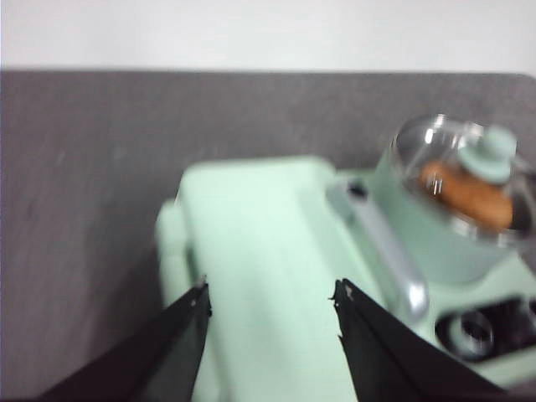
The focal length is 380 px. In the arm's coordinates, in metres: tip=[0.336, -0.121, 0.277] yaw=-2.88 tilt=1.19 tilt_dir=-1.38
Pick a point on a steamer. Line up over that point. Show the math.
Steamer: at (418, 239)
Going straight down, the gripper lands: below the image
Offset right in the image ≈ 0.152 m
Offset up in the image ≈ 0.156 m
Image right, in the arm's axes = (cos(yaw), sin(yaw)) = (cos(-2.88), sin(-2.88)) = (-0.966, -0.259)
Image up, in the arm's axes = (-sin(yaw), cos(yaw)) = (0.259, -0.966)
Move = offset right × image right + offset up × image up = 0.152 × (-0.966, -0.259) + 0.156 × (0.259, -0.966) = (-0.106, -0.190) m
Target = tip + move = (0.336, -0.121) + (-0.106, -0.190) = (0.230, -0.311) m
Distance to move = √((-0.106)² + (-0.190)²) = 0.218 m
Already lined up (within 0.02 m)? 0.218 ≥ 0.02, so no
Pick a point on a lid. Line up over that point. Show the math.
Lid: at (423, 142)
Going straight down, the gripper lands: below the image
Offset right in the image ≈ 0.173 m
Offset up in the image ≈ 0.262 m
Image right, in the arm's axes = (cos(yaw), sin(yaw)) = (cos(-2.88), sin(-2.88)) = (-0.966, -0.259)
Image up, in the arm's axes = (-sin(yaw), cos(yaw)) = (0.259, -0.966)
Move = offset right × image right + offset up × image up = 0.173 × (-0.966, -0.259) + 0.262 × (0.259, -0.966) = (-0.099, -0.298) m
Target = tip + move = (0.336, -0.121) + (-0.099, -0.298) = (0.237, -0.419) m
Distance to move = √((-0.099)² + (-0.298)²) = 0.314 m
Already lined up (within 0.02 m)? 0.314 ≥ 0.02, so no
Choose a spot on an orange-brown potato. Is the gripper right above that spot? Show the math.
Orange-brown potato: at (466, 191)
Going straight down, the gripper lands: below the image
Offset right in the image ≈ 0.190 m
Offset up in the image ≈ 0.188 m
Image right, in the arm's axes = (cos(yaw), sin(yaw)) = (cos(-2.88), sin(-2.88)) = (-0.966, -0.259)
Image up, in the arm's axes = (-sin(yaw), cos(yaw)) = (0.259, -0.966)
Move = offset right × image right + offset up × image up = 0.190 × (-0.966, -0.259) + 0.188 × (0.259, -0.966) = (-0.135, -0.231) m
Target = tip + move = (0.336, -0.121) + (-0.135, -0.231) = (0.201, -0.352) m
Distance to move = √((-0.135)² + (-0.231)²) = 0.268 m
Lined up (within 0.02 m)? 0.268 ≥ 0.02, so no
